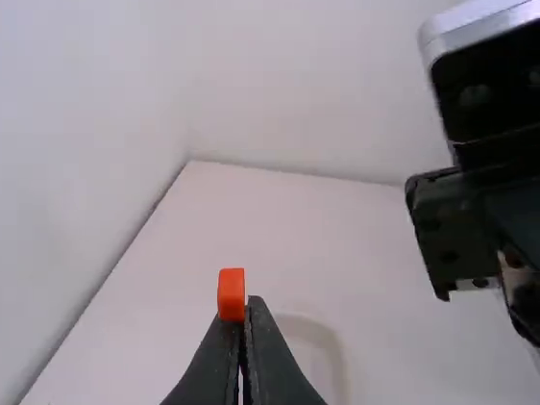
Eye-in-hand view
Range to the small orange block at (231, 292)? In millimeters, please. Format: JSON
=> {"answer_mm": 76}
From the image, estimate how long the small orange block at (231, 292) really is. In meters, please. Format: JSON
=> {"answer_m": 0.011}
